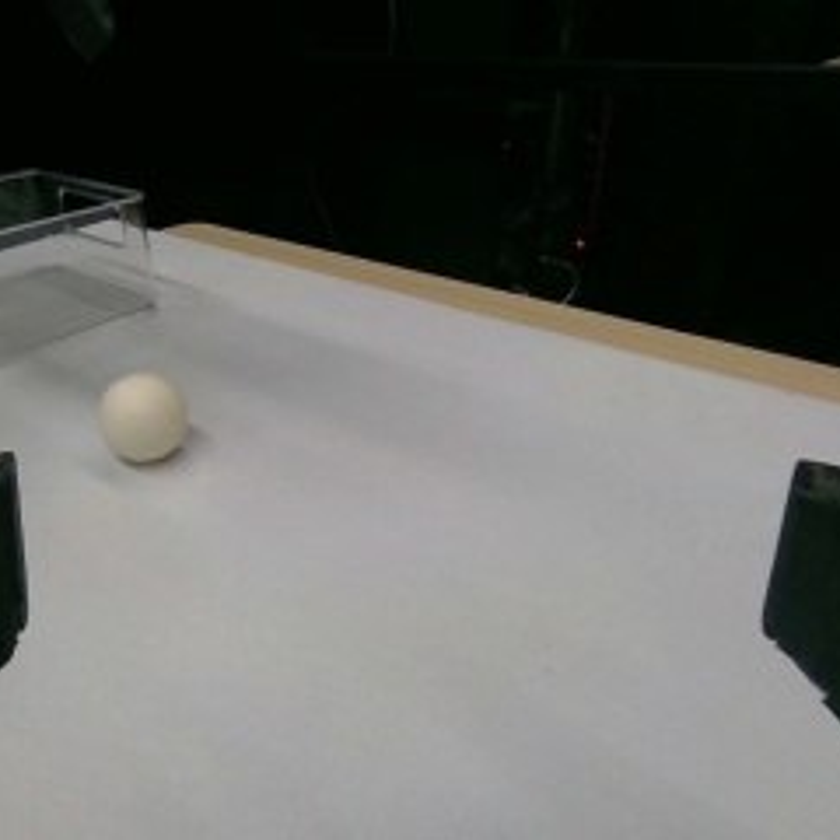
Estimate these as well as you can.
the ball, width
I need it in cm. No need to be exact.
Approximately 4 centimetres
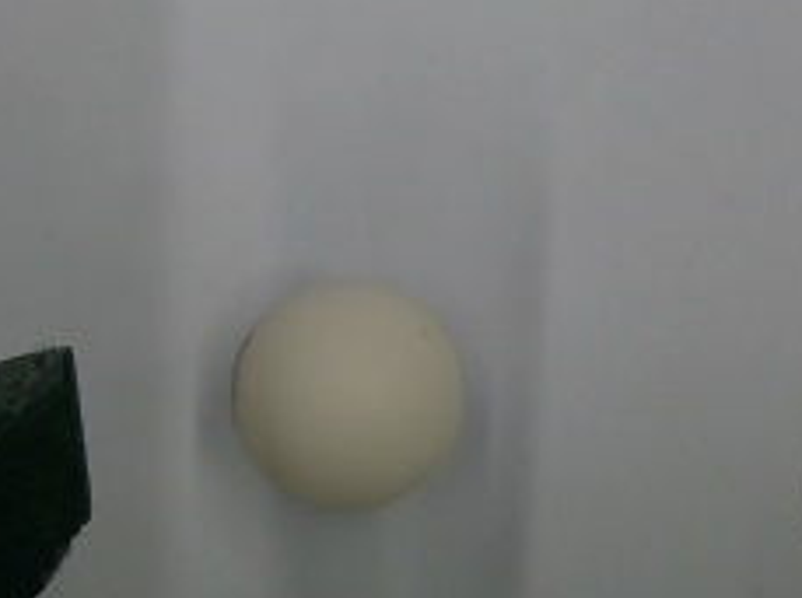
the cream-coloured ball, width
I need it in cm. No need to be exact.
Approximately 4 centimetres
